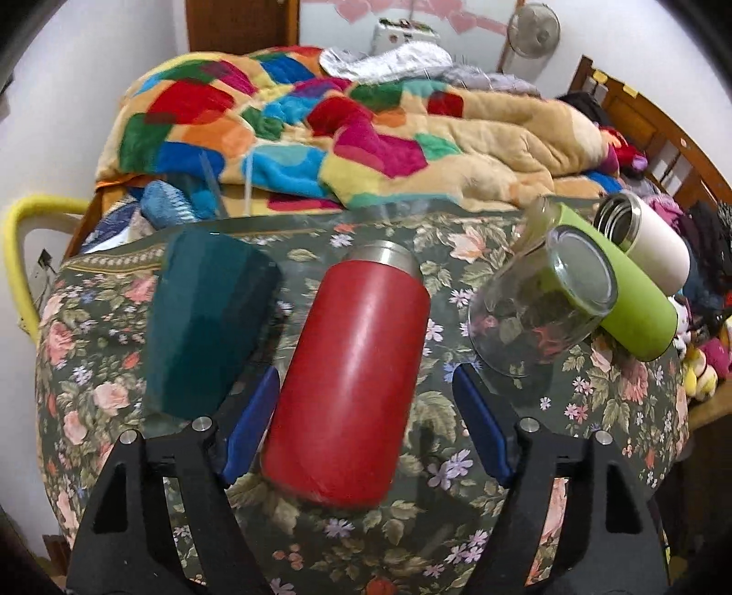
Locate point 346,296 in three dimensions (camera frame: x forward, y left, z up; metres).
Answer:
(0.125, 0.009, -0.001)

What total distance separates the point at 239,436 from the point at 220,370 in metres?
0.05

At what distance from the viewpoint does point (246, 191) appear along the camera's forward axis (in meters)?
0.32

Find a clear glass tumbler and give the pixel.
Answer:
[545,302]

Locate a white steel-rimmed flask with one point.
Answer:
(650, 243)

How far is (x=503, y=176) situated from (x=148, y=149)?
62.6 cm

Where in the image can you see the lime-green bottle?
(627,298)

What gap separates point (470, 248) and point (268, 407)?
181mm

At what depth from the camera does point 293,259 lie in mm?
195

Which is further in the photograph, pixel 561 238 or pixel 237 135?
pixel 237 135

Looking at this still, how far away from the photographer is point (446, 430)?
14.8cm

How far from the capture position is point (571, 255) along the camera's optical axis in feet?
0.37

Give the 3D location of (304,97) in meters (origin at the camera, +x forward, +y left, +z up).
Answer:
(0.495, 0.136, 0.432)

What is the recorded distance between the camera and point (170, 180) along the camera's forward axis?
0.33m

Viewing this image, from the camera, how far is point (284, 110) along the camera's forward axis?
1.597 feet

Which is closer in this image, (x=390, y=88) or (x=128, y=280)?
(x=128, y=280)

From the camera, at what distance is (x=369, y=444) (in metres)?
0.10

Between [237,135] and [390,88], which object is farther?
[390,88]

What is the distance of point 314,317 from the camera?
0.13m

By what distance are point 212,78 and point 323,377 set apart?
0.63 m

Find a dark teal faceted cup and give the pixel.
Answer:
(206, 321)
